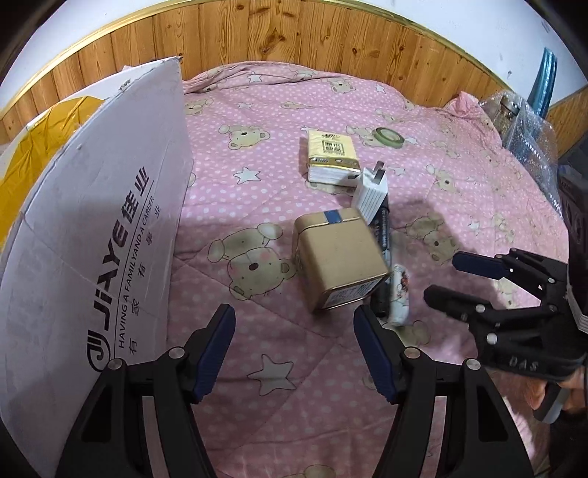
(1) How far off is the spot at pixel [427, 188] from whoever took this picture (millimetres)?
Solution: 240 millimetres
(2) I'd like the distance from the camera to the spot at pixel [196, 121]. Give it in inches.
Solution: 10.1 inches
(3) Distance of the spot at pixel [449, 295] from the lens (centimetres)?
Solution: 12.8 centimetres
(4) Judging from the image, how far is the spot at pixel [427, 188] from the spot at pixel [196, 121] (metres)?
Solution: 0.320 metres
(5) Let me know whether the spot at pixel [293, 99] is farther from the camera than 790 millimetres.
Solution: nope
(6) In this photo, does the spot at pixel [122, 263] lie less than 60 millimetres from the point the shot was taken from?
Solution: nope
